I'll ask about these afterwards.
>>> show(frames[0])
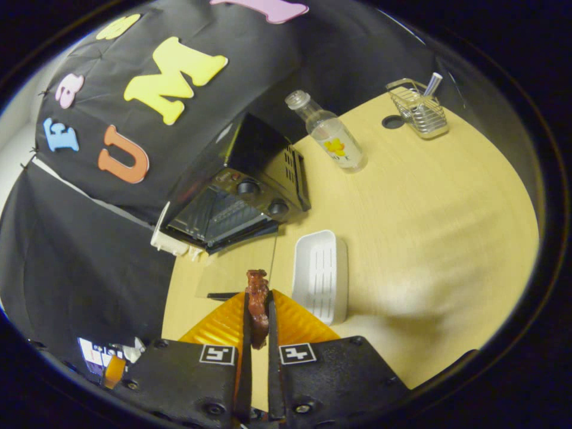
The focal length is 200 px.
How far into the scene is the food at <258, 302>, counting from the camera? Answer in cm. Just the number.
11.0
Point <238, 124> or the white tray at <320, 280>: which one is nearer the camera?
white tray at <320, 280>
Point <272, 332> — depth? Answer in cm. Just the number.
8.0
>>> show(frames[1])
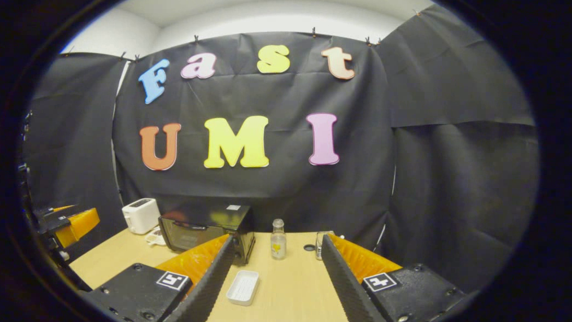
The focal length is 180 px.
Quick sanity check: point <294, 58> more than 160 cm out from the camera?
No.
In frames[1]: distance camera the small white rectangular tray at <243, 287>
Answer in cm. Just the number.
39.0
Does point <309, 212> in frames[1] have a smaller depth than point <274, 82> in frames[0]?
No.
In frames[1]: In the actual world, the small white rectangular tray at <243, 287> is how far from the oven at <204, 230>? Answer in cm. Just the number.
25.6
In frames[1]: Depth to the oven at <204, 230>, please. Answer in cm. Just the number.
51.1
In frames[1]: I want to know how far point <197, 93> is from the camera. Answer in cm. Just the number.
89.7
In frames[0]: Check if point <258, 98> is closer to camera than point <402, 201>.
No.
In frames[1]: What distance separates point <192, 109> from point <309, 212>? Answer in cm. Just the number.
95.6
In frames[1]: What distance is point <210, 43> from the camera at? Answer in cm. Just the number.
88.5
